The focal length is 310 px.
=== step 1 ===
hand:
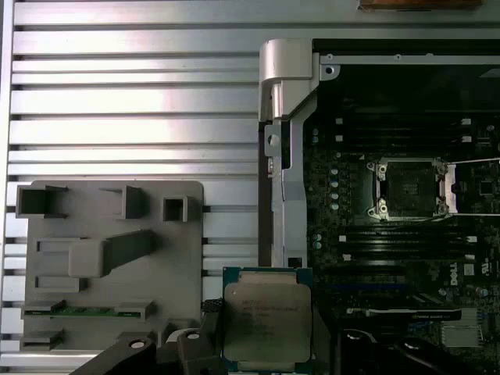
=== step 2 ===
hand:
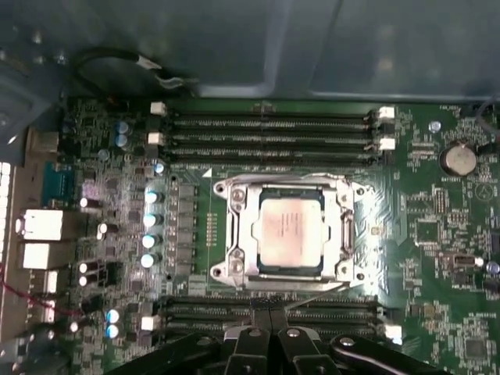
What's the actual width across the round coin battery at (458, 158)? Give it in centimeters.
2.3 cm

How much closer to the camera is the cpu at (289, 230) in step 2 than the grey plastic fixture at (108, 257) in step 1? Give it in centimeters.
5.7 cm

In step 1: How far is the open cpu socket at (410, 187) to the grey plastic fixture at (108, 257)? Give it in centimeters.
33.7 cm

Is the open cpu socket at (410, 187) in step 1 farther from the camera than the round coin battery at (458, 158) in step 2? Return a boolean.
true

